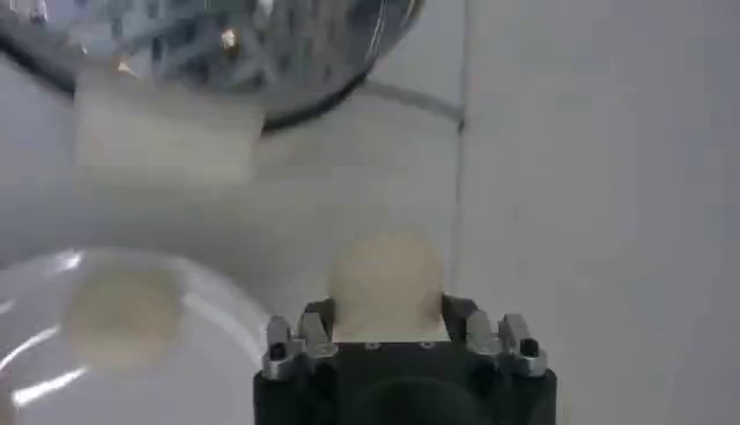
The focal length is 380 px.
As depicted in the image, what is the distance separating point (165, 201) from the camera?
35.9 centimetres

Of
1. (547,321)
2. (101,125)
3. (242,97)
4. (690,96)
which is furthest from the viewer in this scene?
(690,96)

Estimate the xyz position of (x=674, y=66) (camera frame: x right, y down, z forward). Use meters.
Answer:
(0.624, -0.313, 0.769)

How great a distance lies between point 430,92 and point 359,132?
130 millimetres

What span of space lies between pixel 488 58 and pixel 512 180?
0.183 metres

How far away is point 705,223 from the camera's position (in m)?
0.743

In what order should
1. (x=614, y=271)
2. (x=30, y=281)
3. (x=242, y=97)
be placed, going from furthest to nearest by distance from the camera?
1. (x=614, y=271)
2. (x=30, y=281)
3. (x=242, y=97)

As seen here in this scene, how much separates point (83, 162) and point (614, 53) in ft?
2.697

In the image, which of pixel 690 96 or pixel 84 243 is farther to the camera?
pixel 690 96

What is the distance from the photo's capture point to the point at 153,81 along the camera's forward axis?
0.611 ft

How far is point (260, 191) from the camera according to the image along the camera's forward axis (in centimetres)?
39.9

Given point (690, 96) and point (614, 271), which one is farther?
point (690, 96)

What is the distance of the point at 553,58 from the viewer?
60.3cm

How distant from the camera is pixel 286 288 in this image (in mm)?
395

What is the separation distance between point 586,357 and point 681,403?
0.247m

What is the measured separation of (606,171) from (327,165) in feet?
1.607

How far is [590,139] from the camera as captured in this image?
24.62 inches

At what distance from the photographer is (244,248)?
0.383m

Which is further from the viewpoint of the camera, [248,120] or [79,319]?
[79,319]

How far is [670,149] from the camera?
72.5 centimetres

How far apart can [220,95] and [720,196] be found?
0.995 metres

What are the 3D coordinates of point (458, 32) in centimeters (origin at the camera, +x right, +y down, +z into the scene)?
(12.6, -27.3, 55.2)

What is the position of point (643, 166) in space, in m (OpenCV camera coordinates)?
(0.493, -0.093, 0.679)
